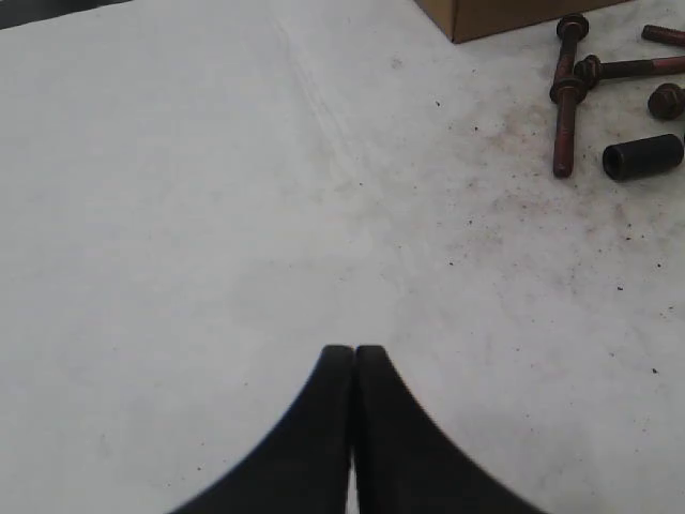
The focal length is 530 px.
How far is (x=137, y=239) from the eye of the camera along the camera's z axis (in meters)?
0.287

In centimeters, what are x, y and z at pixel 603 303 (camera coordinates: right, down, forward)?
(11.4, 3.1, 23.4)

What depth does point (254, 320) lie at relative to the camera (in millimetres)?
244

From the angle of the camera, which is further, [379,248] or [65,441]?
[379,248]

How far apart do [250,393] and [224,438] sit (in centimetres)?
2.0

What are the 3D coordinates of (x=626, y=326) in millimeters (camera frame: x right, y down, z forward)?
(119, 39, 225)

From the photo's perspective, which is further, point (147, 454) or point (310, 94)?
point (310, 94)

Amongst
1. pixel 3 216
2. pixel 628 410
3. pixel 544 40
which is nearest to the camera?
pixel 628 410

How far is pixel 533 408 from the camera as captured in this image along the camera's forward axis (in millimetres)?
205

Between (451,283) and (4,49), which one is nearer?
(451,283)

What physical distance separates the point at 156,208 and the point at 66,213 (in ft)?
0.173

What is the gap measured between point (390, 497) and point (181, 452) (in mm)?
166

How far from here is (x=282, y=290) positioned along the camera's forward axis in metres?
0.254

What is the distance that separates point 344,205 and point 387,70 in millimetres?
139

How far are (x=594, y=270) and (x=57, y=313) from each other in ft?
0.838

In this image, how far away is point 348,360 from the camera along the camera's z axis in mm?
105

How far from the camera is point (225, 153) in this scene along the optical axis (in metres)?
0.332

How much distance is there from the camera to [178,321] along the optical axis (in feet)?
0.811

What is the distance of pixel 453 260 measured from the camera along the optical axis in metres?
0.257

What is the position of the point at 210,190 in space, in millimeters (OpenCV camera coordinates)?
(-78, -26, 310)

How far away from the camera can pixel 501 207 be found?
0.914 ft

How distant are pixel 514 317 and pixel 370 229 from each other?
84 millimetres

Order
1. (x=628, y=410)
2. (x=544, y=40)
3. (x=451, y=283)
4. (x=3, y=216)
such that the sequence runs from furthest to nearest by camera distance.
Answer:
(x=544, y=40) → (x=3, y=216) → (x=451, y=283) → (x=628, y=410)
